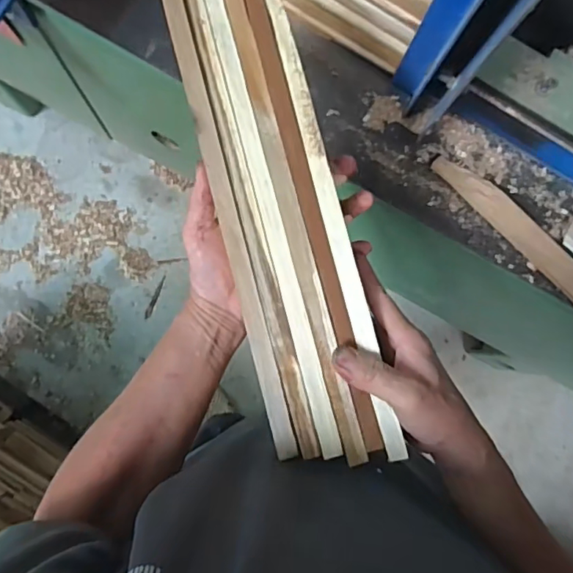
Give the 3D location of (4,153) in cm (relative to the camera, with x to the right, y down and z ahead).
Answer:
(-74.4, -35.2, 147.7)

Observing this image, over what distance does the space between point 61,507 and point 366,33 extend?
59.6 centimetres

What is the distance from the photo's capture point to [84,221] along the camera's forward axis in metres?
1.471

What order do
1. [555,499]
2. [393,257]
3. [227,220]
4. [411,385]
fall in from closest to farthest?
[411,385] < [227,220] < [393,257] < [555,499]

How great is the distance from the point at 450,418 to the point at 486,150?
462 mm

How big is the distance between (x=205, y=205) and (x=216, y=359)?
13.5cm

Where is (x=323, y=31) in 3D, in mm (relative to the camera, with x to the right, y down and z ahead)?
(50, -337, 707)

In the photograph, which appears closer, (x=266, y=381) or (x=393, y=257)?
(x=266, y=381)

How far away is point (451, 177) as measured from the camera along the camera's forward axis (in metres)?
0.701

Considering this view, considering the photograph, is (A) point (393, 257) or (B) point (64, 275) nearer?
(A) point (393, 257)

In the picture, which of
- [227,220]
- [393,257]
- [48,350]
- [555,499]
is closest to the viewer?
[227,220]

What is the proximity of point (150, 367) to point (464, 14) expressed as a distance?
0.443 metres

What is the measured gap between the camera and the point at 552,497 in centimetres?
157.3

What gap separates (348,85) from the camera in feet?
2.348

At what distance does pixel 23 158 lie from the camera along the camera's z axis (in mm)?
1480

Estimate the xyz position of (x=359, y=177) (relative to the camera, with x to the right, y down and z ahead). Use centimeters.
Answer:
(9.6, -14.3, 69.8)

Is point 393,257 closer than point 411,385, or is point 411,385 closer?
point 411,385

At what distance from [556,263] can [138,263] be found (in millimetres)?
1079

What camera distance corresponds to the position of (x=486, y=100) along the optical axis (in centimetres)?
71.9

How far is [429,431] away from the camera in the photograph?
38.8 centimetres

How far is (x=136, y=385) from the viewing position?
0.455 meters

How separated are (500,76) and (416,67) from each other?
14.5 cm

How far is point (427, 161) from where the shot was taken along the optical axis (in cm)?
70.5
